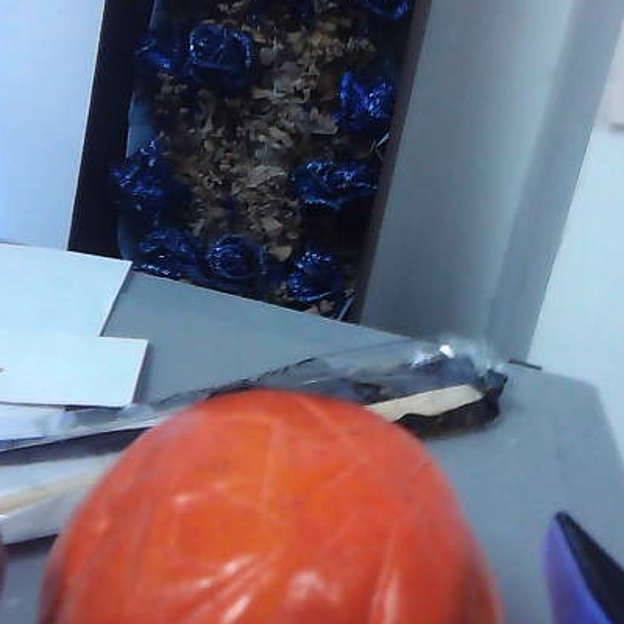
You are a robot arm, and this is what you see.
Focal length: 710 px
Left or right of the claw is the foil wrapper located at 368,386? right
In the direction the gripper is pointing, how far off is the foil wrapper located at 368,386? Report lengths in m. 0.130 m forward.
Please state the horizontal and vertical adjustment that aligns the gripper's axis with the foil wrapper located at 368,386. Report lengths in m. Move the gripper 0.016 m right and 0.094 m down.
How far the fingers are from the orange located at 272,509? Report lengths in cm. The gap is 0.4 cm.
